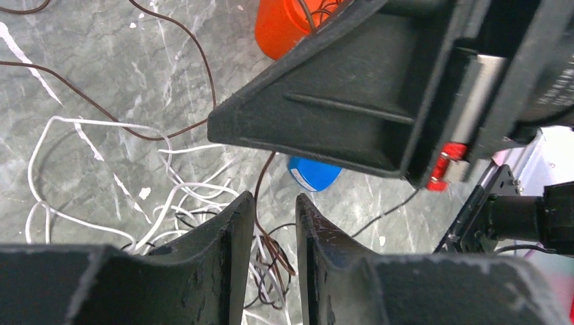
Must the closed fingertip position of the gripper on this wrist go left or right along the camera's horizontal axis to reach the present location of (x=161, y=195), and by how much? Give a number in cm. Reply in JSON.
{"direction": "left", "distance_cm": 8.4}

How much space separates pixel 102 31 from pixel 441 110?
22.0 centimetres

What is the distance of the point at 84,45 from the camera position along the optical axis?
0.194 meters

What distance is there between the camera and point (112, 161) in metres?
0.195

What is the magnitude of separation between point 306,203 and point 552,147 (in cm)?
70.9

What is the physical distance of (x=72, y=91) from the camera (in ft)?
0.616

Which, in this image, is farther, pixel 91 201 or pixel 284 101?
pixel 91 201

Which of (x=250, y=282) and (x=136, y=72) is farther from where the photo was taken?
(x=250, y=282)

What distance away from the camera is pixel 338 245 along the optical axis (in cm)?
8.1

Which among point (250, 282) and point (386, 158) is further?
point (250, 282)

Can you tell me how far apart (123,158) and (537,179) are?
691 mm

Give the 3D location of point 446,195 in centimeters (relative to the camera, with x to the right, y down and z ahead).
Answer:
(21.7, 4.2, 39.3)

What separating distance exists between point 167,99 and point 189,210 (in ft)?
0.278

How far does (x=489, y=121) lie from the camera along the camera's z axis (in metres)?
0.093

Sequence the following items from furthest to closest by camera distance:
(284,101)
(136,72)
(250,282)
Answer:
(250,282) > (136,72) > (284,101)

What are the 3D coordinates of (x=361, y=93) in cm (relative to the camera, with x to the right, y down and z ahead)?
(2.8, -2.7, 11.0)

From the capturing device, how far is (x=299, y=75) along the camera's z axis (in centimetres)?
10.8

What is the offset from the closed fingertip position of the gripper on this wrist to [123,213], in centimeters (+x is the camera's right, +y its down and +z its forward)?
(-10.4, 1.6, 4.6)

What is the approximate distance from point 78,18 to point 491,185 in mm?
537

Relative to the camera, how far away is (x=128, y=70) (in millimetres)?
206

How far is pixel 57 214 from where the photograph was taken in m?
0.177

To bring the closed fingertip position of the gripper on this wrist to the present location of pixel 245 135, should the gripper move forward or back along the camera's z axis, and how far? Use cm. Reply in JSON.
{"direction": "back", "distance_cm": 3.0}

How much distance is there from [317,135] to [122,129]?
0.494ft

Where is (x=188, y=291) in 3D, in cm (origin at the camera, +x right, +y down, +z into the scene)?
(-1.7, 2.3, 5.2)

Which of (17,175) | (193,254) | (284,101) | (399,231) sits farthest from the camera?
(399,231)

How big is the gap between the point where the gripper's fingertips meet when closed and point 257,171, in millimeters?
104

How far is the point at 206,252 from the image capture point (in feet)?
0.244
